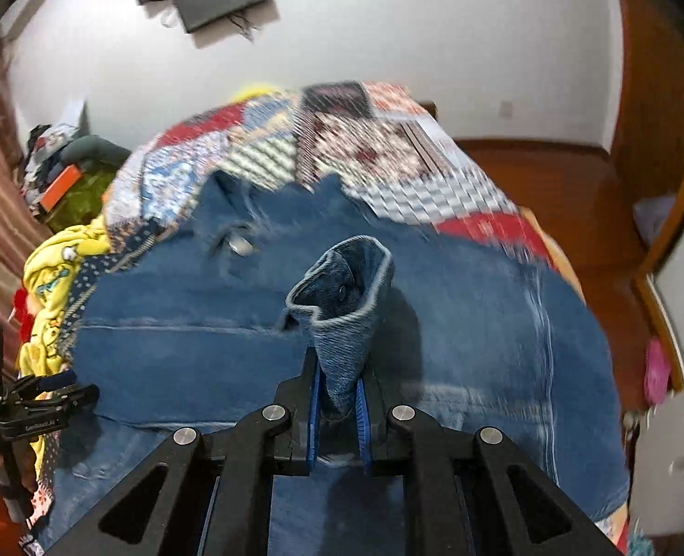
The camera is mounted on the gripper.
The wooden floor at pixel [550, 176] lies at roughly 1108 mm from the camera.
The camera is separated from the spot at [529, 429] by 127 mm.
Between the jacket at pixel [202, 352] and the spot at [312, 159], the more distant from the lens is the spot at [312, 159].
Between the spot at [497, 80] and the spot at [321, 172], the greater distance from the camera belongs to the spot at [497, 80].
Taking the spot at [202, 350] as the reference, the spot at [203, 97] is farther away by 874 mm.
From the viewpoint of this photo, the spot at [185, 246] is 283 mm away.
